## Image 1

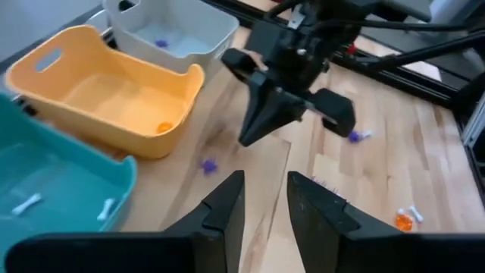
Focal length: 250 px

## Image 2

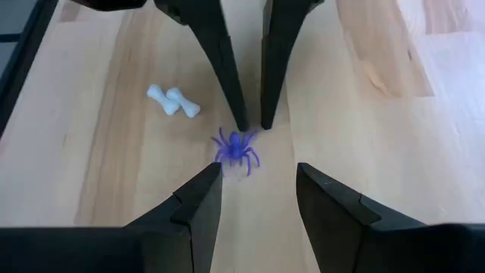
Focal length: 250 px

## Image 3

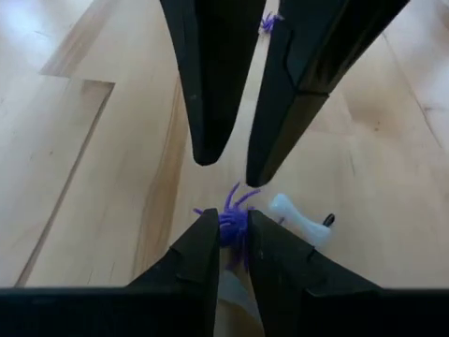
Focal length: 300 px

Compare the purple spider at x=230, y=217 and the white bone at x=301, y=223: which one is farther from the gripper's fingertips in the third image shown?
white bone
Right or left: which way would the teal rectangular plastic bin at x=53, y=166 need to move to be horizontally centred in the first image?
right
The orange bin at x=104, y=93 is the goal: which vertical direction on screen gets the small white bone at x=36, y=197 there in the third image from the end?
up
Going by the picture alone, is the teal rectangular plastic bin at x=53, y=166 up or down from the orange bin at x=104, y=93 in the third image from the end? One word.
down
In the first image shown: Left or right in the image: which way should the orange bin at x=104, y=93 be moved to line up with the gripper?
right
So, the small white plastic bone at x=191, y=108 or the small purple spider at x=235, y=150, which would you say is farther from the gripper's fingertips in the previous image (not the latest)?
small white plastic bone
